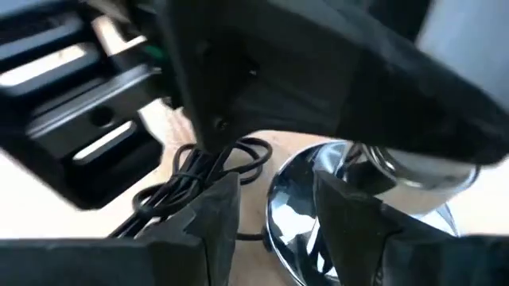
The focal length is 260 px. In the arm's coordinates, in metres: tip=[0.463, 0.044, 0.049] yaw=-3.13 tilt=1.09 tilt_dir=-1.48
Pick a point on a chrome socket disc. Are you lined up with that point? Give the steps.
Chrome socket disc: at (290, 210)
Going straight down, the gripper lands at: (279, 187)
Offset right in the picture ≈ 0.004 m
Offset up in the picture ≈ 0.016 m (as if seen from straight overhead; perspective puts the point's pixel below the landing spot)
Picture right, in the arm's axes = (cos(yaw), sin(yaw)) = (cos(-3.13), sin(-3.13)) = (-1.000, -0.012)
Picture up, in the arm's axes = (-sin(yaw), cos(yaw)) = (0.012, -1.000)
Move = offset right * picture right + offset up * picture up = 0.004 * (-1.000, -0.012) + 0.016 * (0.012, -1.000) = (-0.004, -0.016) m
Goal = tip + move = (0.463, 0.044) + (-0.004, -0.016) = (0.459, 0.028) m
Distance to move = sqrt((-0.004)^2 + (-0.016)^2) = 0.016 m
Lined up (within 0.02 m)? 0.016 < 0.02, so yes
